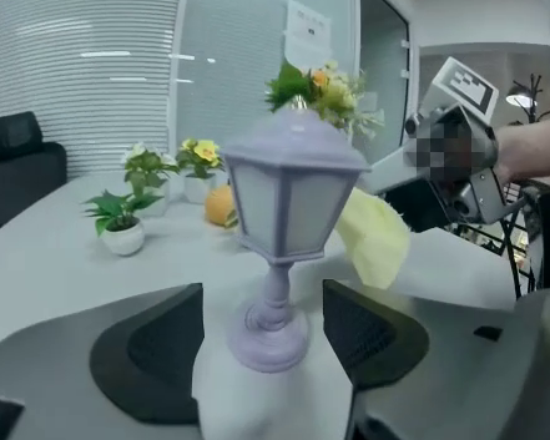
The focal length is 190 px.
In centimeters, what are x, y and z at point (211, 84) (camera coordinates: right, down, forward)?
(-28.2, -59.9, 67.3)

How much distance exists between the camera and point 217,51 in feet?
2.010

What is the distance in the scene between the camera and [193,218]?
368 millimetres

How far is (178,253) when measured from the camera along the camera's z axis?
0.262 m

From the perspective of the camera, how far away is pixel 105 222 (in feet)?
0.596

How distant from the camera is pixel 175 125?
2.208 ft

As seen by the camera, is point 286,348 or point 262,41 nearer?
point 286,348

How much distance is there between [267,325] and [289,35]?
46.85 inches

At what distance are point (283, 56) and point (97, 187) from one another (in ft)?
3.362

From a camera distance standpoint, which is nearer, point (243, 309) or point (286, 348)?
point (286, 348)

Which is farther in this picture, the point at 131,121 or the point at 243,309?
the point at 131,121

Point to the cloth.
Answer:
(374,237)

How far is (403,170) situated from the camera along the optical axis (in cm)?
14.2

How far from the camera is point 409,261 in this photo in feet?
0.971

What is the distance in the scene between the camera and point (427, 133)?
0.424ft

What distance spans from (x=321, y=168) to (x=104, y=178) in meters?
0.818

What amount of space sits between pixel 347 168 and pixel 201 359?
18.1 centimetres

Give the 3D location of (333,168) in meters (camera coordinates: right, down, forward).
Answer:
(0.025, -0.021, 0.074)
